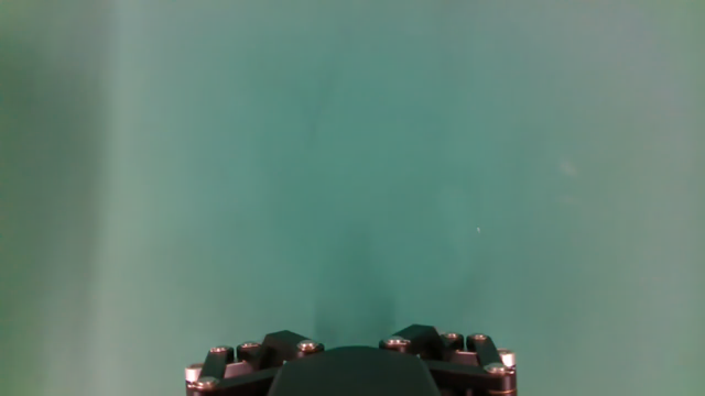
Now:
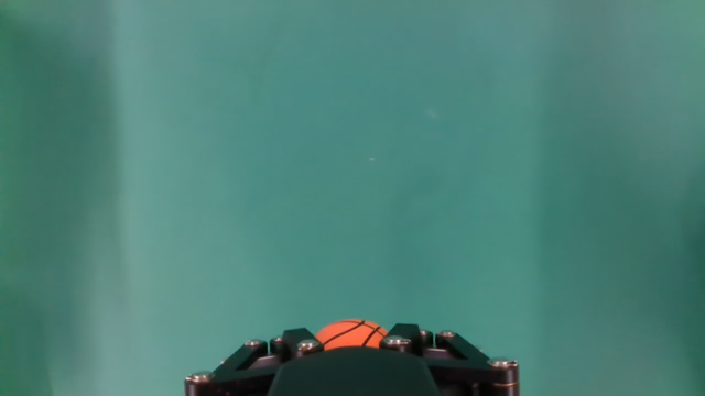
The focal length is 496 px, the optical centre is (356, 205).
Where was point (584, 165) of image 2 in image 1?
out of view
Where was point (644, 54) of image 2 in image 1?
out of view
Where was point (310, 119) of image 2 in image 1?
[398, 107]
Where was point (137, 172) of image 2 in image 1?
[129, 168]
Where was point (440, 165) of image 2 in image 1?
[588, 187]
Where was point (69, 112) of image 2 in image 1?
[39, 75]
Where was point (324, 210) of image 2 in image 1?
[409, 244]
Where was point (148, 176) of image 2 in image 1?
[145, 176]
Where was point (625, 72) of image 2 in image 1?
out of view
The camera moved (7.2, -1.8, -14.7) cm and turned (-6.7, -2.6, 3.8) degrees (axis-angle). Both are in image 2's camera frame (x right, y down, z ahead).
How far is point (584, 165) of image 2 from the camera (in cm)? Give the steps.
Same point in image 1: out of view, so can't triangulate
Depth: about 41.3 cm
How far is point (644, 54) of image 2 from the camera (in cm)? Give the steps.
Same point in image 1: out of view, so can't triangulate
Depth: about 39.9 cm
